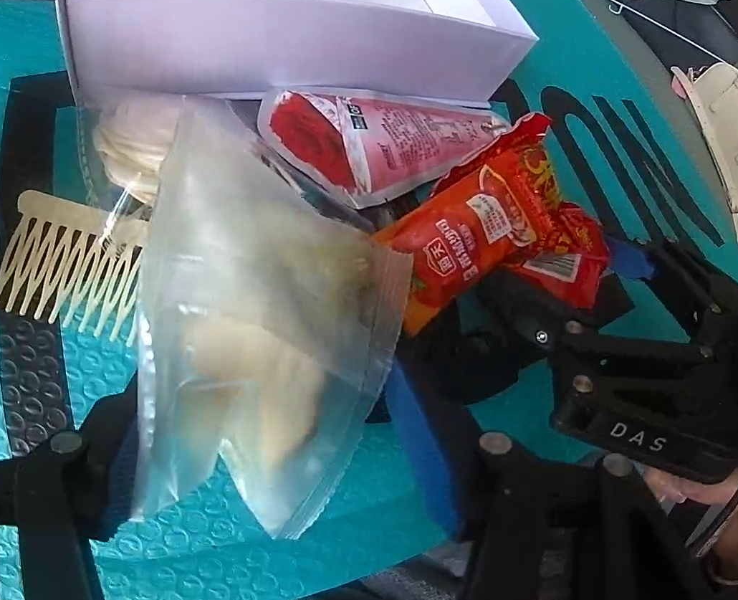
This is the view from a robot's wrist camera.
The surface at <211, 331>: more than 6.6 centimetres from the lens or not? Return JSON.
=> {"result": true}
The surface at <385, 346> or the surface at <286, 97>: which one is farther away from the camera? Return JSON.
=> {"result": "surface at <286, 97>"}
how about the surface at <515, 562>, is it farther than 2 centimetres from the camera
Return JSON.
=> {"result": true}
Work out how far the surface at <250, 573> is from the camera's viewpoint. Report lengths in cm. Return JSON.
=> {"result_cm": 13.1}
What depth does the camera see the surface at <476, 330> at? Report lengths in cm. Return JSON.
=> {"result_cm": 19.4}
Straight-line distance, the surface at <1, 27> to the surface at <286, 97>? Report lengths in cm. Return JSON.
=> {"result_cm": 17.0}
